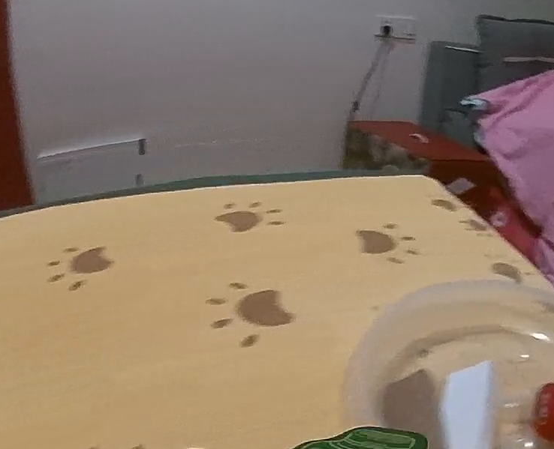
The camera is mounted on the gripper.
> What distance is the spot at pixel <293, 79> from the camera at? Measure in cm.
168.0 cm or so.
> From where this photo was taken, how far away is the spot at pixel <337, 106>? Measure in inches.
I'd estimate 69.1 in.
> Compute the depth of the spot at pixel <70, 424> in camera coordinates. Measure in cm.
It's about 23.1 cm away.
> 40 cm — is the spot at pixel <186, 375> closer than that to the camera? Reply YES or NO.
YES
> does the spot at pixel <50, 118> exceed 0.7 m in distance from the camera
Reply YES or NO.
YES
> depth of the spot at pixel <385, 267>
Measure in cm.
Approximately 38.1 cm.
